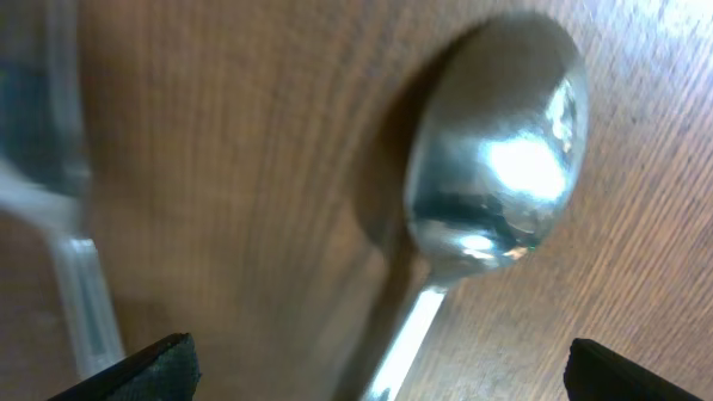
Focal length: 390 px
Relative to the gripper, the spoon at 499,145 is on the right.
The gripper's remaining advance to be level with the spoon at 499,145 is fifteen millimetres.
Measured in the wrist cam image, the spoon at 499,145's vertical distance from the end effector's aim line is forty-nine millimetres up.
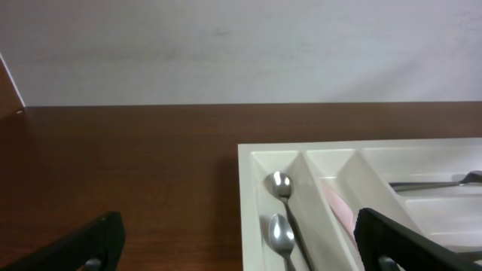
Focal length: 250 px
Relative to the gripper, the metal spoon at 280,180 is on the right.
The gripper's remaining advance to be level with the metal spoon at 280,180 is two hundred eight millimetres.
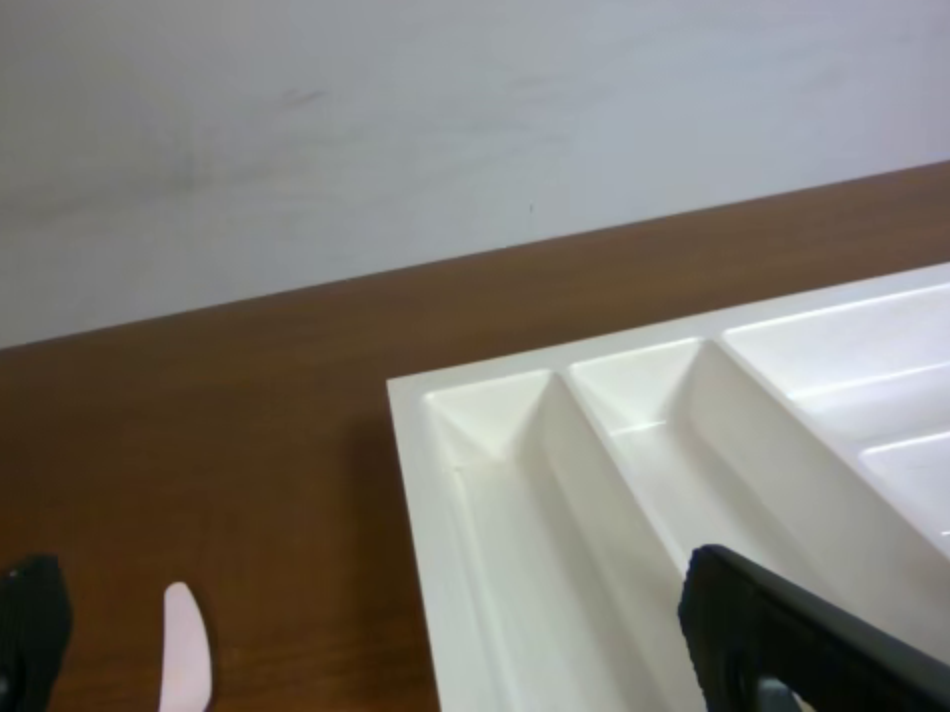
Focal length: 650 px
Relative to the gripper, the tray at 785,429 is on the right.
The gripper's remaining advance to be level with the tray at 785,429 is one hundred seventy millimetres.
